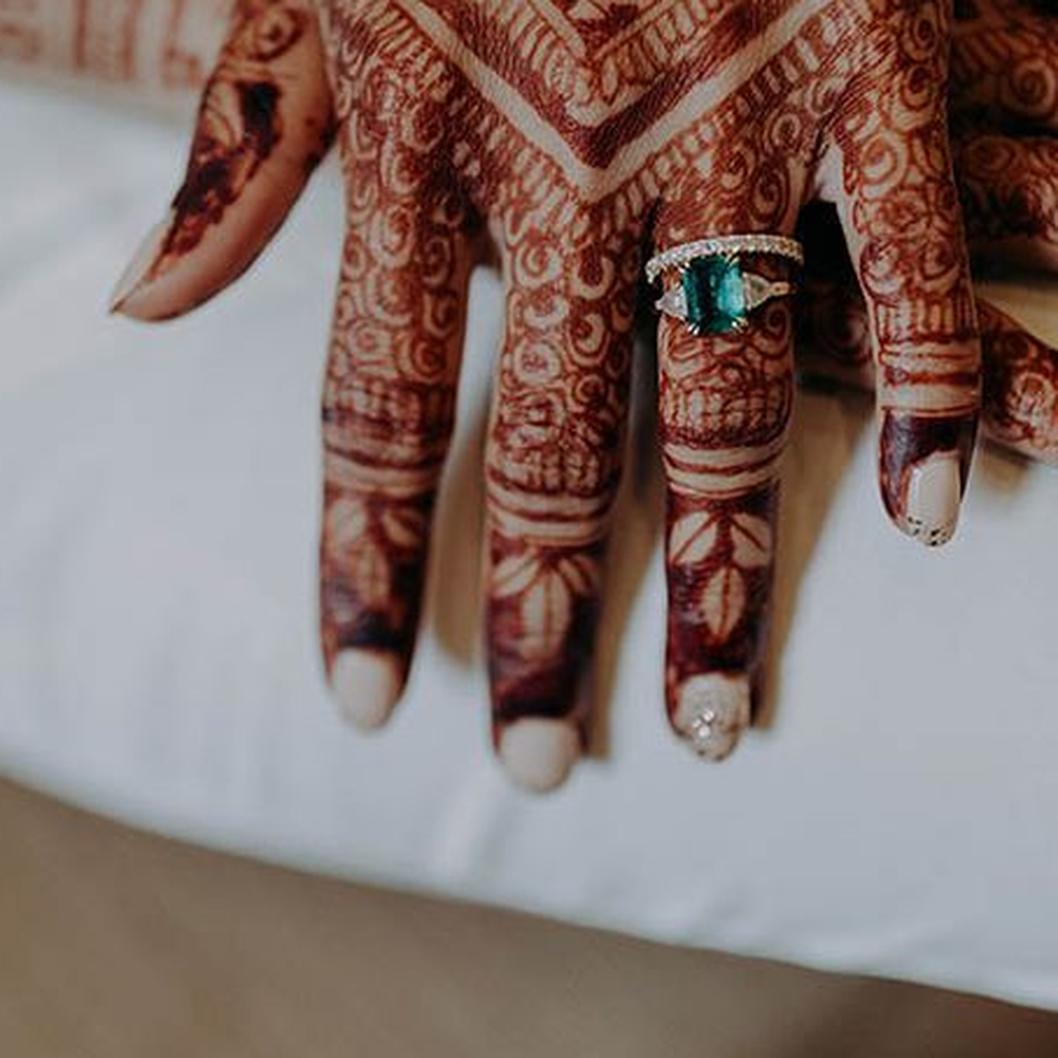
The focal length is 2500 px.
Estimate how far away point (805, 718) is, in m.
0.302
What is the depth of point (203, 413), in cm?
31.7
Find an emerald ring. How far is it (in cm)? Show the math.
Pixel: (718, 280)
Opposite edges: (656, 301), (802, 255)
Size in the image = √((802 - 656)² + (301 - 255)²) = 153 px
True size ≈ 1.8 cm
Depth = focal length · true size / size in the image = 2500 · 1.8 / 153 = 29.4 cm
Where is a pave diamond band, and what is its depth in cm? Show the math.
Pixel: (723, 250)
Opposite edges: (644, 264), (802, 245)
Size in the image = √((802 - 644)² + (264 - 245)²) = 159 px
True size ≈ 1.9 cm
Depth = focal length · true size / size in the image = 2500 · 1.9 / 159 = 29.9 cm
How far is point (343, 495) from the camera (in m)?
0.299
